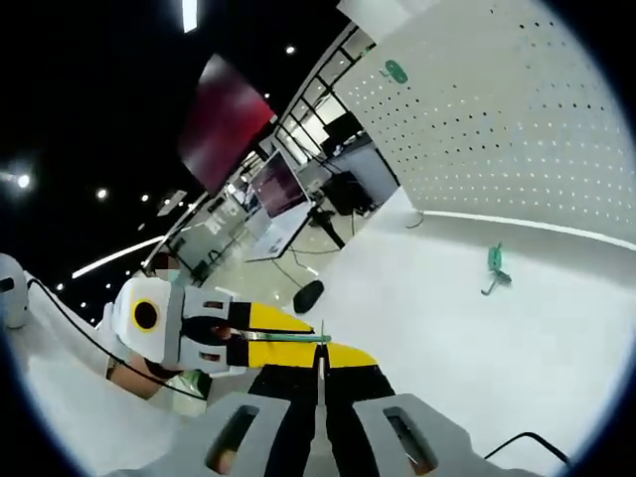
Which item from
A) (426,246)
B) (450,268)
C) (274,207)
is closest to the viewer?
(450,268)

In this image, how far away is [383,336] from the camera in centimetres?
31.3

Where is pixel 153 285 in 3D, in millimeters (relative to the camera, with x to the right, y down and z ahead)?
(-144, 34, 135)

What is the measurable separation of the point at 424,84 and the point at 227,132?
0.63 meters

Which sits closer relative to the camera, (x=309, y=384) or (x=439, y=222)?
(x=309, y=384)

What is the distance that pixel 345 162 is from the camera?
95.03 inches

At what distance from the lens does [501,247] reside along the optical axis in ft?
0.85

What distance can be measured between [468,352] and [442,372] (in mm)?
42

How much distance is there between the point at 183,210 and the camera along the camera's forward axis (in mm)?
4647

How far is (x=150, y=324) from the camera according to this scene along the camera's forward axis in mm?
118

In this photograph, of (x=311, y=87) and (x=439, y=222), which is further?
(x=311, y=87)

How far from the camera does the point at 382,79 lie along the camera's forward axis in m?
0.27

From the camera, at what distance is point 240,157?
66.5cm

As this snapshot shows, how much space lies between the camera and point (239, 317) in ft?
0.48

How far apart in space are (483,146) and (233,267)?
5.83 m

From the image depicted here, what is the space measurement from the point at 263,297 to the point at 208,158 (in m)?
2.40

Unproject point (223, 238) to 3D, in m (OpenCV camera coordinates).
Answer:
(-2.614, -0.184, 5.150)

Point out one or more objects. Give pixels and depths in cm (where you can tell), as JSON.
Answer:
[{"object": "mounting plate", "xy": [497, 119]}, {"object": "white worktop", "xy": [427, 308], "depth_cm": 29.5}, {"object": "hook assembly", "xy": [320, 338]}]
